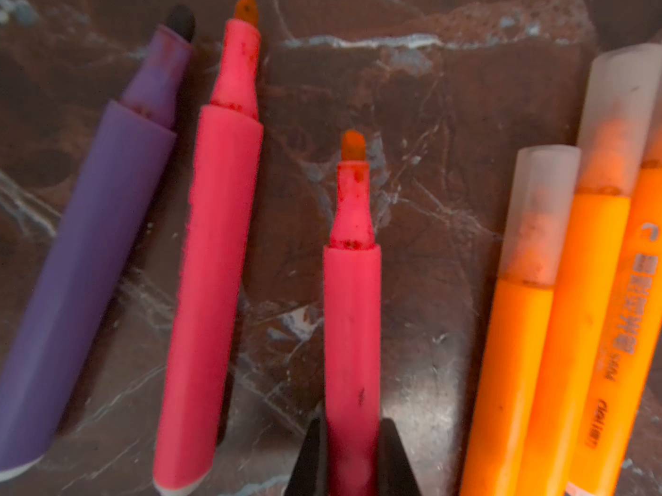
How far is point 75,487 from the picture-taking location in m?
0.103

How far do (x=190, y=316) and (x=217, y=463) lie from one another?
5.2 centimetres

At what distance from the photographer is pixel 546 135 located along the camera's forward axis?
90 millimetres

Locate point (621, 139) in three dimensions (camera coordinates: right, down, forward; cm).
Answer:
(7.7, -2.7, 7.9)

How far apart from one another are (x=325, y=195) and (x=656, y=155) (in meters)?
0.093

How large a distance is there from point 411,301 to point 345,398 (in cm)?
3.4

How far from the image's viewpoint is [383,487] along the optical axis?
65 millimetres

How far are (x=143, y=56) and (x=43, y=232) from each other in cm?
5.2

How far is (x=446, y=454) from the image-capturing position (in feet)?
0.337

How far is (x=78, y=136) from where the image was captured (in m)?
0.090

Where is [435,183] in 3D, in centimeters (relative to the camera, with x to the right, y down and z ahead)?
(3.1, -1.8, 9.2)

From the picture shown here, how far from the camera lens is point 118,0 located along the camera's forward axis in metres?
0.086

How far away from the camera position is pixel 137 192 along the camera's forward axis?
8.3cm

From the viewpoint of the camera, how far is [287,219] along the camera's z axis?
93mm

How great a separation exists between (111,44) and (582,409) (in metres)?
0.160

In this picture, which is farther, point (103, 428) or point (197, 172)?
point (103, 428)

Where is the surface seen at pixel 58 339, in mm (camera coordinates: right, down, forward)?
(-68, 22, 85)

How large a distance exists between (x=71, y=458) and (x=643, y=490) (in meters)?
0.195

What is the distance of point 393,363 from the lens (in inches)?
3.88
